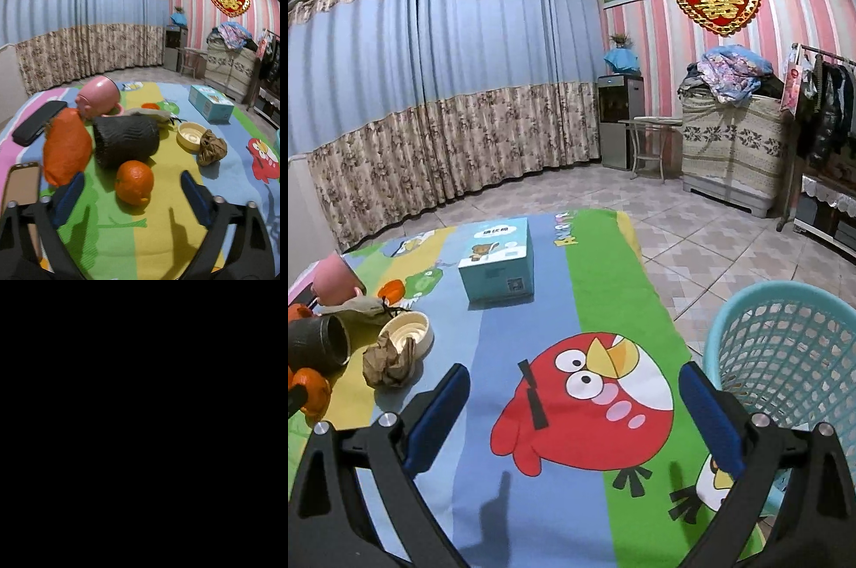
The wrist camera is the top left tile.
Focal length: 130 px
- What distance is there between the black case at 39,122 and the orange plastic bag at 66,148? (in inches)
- I'd say 5.8 in.
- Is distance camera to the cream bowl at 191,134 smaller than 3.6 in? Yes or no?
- No.
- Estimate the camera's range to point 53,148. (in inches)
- That's 5.6 in.
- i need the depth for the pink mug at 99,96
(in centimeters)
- I'd estimate 22.5 cm.
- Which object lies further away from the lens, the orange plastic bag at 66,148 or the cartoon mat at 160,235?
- The orange plastic bag is further.
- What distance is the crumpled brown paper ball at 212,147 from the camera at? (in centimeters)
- The camera is 15.5 cm from the crumpled brown paper ball at 212,147.
